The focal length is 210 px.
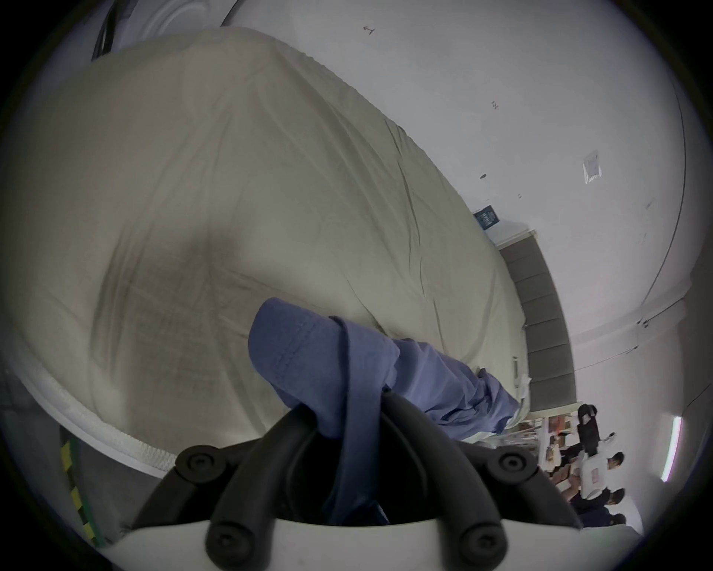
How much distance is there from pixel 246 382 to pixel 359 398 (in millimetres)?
117

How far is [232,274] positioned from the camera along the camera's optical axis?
0.161 metres

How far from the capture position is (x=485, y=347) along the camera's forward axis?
1.672 feet

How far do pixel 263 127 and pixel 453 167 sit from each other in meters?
1.088

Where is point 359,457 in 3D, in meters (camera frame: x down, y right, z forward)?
(0.062, 0.001, 0.061)

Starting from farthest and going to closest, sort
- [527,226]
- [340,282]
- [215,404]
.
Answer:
[527,226] → [340,282] → [215,404]

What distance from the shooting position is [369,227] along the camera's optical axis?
0.306 meters

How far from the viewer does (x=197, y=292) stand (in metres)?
0.138

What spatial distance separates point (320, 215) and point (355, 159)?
7.20 inches

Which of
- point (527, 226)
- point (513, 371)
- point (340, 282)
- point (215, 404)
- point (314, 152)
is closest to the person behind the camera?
point (215, 404)

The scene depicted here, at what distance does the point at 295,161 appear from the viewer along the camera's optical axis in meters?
0.249

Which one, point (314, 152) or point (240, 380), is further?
point (314, 152)

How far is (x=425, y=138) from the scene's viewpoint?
2.828 feet

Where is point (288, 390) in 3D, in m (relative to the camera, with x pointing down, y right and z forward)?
(0.040, -0.026, 0.072)

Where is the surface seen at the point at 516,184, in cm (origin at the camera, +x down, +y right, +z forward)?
(-61.9, 96.5, 94.0)

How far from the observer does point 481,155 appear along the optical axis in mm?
865

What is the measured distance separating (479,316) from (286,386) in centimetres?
60.0

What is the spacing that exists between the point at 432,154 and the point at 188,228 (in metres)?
1.158

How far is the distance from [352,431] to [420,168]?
77.7 cm

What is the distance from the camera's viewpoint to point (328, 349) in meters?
0.079

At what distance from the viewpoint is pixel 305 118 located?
0.969 feet

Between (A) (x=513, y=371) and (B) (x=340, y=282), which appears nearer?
(B) (x=340, y=282)
